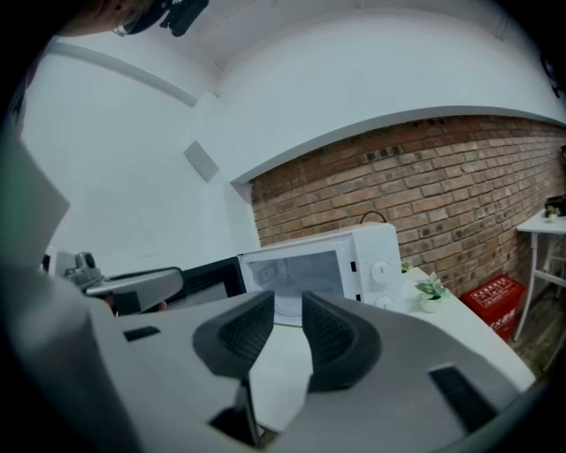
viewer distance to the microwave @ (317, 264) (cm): 57
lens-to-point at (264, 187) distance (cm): 83
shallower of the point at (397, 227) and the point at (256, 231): point at (397, 227)
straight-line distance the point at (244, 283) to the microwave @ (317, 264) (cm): 32
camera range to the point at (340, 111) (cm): 45
